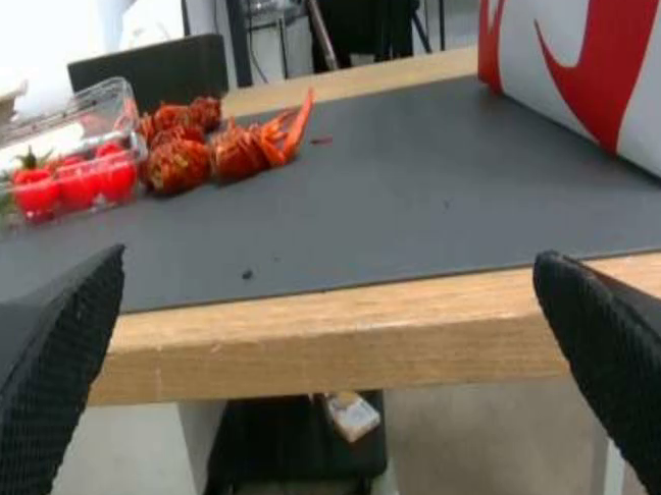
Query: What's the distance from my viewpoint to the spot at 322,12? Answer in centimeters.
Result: Approx. 270.9cm
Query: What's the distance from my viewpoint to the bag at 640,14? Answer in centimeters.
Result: Approx. 24.8cm
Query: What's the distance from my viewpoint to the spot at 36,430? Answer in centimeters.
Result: Approx. 7.6cm
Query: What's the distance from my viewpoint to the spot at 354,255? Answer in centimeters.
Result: Approx. 24.0cm
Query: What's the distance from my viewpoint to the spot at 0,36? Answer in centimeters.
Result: Approx. 82.1cm
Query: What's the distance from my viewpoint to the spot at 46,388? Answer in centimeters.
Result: Approx. 7.9cm
